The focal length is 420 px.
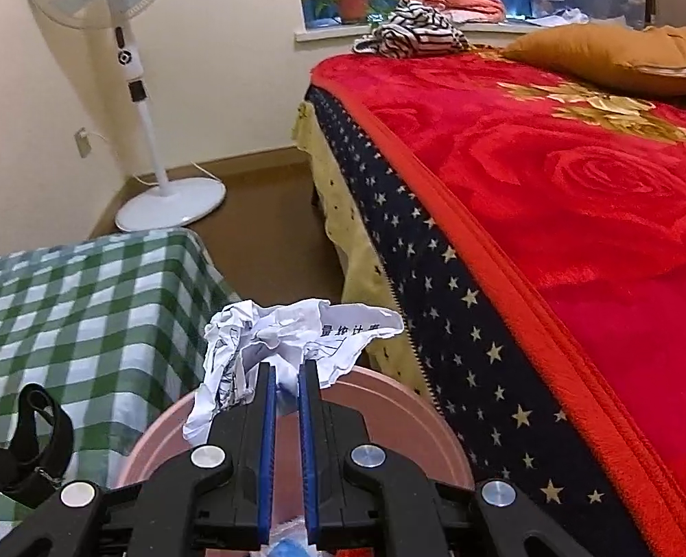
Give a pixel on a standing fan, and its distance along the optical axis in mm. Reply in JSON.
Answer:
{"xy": [127, 55], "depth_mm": 1017}

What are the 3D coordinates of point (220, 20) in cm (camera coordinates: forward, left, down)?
(120.0, 39.0, -88.2)

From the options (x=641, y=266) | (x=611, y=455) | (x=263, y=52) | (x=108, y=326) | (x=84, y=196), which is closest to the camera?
(x=611, y=455)

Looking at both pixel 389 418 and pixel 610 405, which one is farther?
pixel 389 418

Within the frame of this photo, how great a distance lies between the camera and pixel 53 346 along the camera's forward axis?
1.161 ft

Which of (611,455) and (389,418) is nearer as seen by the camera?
(611,455)

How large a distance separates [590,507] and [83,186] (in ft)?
4.515

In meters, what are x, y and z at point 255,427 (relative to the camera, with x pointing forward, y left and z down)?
(0.089, 0.019, 0.033)

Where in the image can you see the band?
(46, 428)

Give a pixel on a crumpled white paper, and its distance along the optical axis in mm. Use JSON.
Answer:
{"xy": [280, 332], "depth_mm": 135}

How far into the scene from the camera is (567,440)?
14.7 cm

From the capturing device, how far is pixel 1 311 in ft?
1.387

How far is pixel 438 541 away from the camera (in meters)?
0.057

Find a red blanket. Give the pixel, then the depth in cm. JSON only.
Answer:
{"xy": [630, 236], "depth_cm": 20.9}

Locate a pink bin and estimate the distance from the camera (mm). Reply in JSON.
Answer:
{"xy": [431, 428], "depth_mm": 288}

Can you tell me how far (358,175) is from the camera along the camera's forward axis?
0.475m

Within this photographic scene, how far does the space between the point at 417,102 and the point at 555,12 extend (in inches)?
77.45

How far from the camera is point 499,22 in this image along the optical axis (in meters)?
1.362

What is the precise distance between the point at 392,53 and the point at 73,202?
3.135ft

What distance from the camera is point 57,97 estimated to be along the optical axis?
3.091 feet

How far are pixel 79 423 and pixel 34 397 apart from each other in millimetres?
122

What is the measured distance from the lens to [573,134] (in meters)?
0.343
